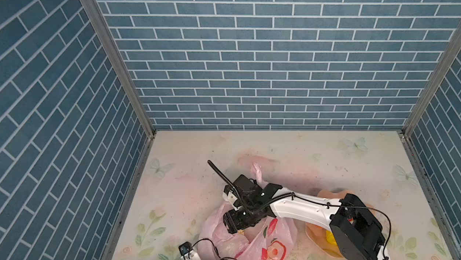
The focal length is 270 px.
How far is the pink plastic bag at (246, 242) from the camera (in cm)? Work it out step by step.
Physical span ≈ 28.3 cm
Endpoints: (200, 231), (293, 253)
Apparent span = √((293 − 200)² + (253 − 231)²) = 96 px
Depth = focal length × physical span ÷ apparent span = 270 × 28.3 ÷ 96 = 79.6 cm
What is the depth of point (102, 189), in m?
0.918
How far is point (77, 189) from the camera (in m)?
0.792
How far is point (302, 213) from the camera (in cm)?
61.2
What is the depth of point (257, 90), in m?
1.100
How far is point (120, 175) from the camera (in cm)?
103.1
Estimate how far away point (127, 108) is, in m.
1.094
